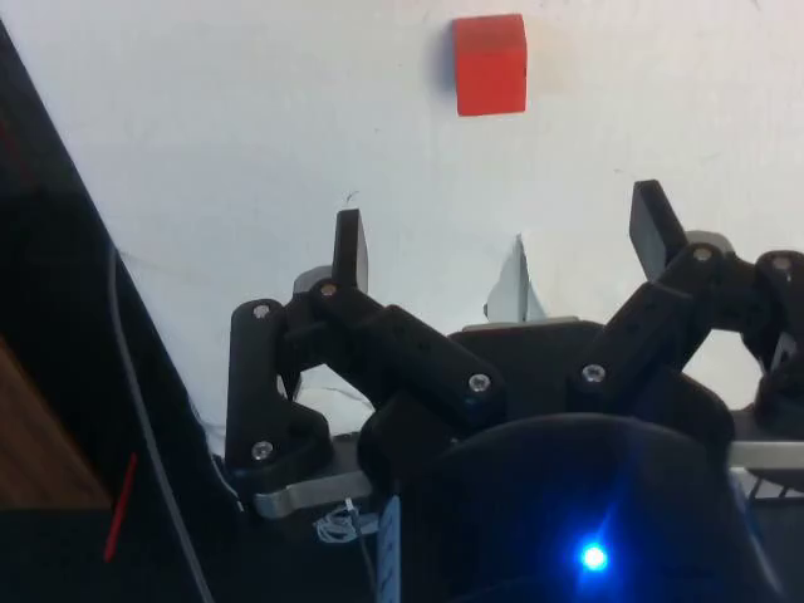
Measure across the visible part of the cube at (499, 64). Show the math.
Real span ≈ 4.8 cm
Edges: (455, 68), (526, 63)
Span in the image = √((526 - 455)² + (68 - 63)²) = 71 px
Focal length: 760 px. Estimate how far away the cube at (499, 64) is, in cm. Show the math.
Depth = focal length × real span / span in the image = 760 × 4.8 / 71 = 51.4 cm
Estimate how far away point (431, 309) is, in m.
0.778
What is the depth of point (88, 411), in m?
1.298
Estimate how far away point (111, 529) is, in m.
1.163
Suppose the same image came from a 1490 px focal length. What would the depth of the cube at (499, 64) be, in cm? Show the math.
Depth = focal length × real span / span in the image = 1490 × 4.8 / 71 = 100.7 cm
